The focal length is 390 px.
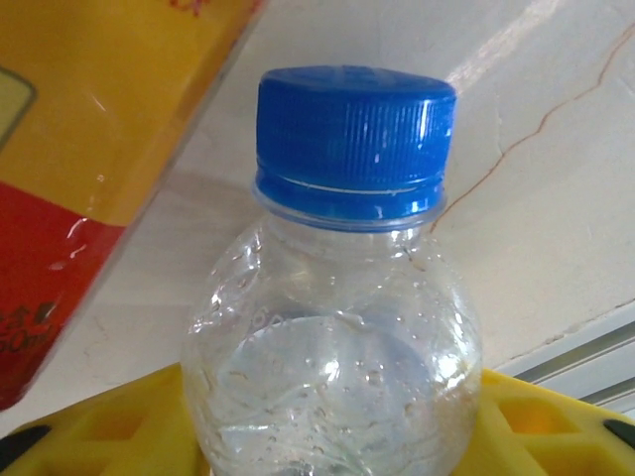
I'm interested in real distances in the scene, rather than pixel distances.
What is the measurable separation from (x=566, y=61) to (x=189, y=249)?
3.82 inches

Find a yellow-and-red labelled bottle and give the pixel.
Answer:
(60, 149)

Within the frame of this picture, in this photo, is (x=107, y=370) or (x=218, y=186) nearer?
(x=218, y=186)

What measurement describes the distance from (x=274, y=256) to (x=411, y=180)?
0.106 ft

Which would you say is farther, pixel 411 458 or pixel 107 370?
pixel 107 370

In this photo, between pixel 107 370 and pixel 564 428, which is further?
pixel 107 370

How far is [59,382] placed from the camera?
0.467ft

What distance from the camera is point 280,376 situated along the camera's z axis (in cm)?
6.5

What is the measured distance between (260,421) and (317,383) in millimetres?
12

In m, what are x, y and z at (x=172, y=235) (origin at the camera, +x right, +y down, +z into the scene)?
(-0.039, 0.000, 0.103)

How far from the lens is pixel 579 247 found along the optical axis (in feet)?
0.34

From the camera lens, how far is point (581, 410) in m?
0.07

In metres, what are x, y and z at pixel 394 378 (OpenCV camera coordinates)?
(0.013, 0.024, 0.065)

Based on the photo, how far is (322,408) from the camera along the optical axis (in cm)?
6.4

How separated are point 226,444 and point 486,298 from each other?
0.08 m

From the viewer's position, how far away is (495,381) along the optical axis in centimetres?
7.8

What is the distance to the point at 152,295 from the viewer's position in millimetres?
116

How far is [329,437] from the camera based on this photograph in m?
0.06

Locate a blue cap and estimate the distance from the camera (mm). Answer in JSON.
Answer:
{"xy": [354, 144], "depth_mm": 60}
